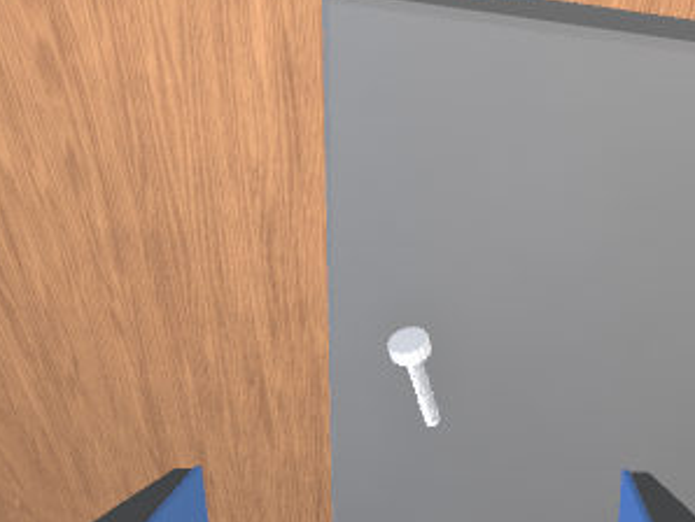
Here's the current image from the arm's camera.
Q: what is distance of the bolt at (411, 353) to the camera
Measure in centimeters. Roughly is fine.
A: 17 centimeters
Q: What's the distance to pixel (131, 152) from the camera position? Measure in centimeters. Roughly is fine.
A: 92 centimeters
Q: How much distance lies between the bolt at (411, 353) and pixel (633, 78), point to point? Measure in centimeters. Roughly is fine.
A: 9 centimeters
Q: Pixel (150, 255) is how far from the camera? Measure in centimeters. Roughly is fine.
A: 101 centimeters
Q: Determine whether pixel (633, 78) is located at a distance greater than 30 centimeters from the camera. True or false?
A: false
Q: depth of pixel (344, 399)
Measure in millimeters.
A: 201 millimeters
